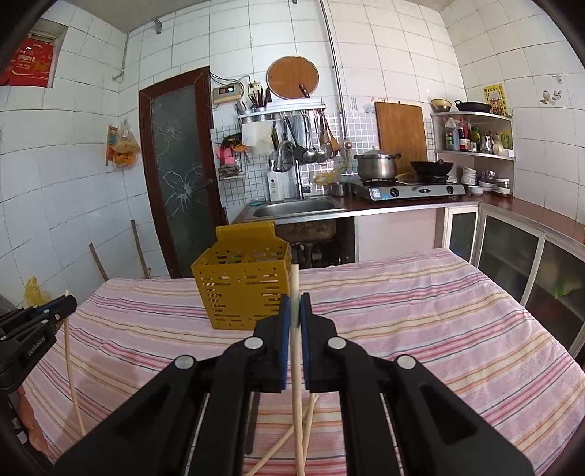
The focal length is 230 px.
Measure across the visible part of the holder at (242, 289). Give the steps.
Actual size ≈ 18.5 cm
Opposite edges: (241, 223), (241, 330)
Size in the image = 330 − 223 = 107 px
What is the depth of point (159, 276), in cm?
177.1
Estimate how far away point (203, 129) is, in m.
1.405
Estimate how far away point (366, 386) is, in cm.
5.3
